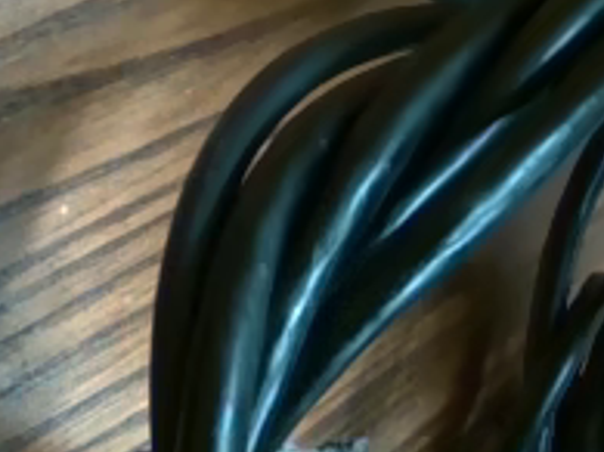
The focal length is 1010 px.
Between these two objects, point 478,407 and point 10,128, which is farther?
point 478,407

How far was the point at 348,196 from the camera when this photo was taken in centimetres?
8.7

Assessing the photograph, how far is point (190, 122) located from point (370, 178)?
0.051 meters

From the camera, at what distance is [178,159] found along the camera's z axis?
0.436 ft

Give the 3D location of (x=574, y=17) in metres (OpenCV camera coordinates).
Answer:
(0.026, -0.021, 0.099)

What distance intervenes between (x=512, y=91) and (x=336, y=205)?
0.022 metres

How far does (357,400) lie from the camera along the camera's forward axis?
170 mm

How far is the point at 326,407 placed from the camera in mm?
164

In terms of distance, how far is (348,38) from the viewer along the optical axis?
0.350 feet

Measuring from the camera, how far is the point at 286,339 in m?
0.083

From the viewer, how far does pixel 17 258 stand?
0.394 feet

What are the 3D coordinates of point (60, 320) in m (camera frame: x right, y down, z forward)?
(-0.031, 0.012, 0.126)

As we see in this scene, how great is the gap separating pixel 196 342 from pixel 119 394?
0.057 meters

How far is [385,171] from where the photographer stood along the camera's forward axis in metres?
0.089

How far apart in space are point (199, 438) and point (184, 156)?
0.197ft

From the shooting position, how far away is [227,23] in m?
0.133

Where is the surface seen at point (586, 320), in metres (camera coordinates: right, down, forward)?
(0.048, 0.016, 0.178)

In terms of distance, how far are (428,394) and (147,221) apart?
0.239ft

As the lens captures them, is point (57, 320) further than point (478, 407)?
No
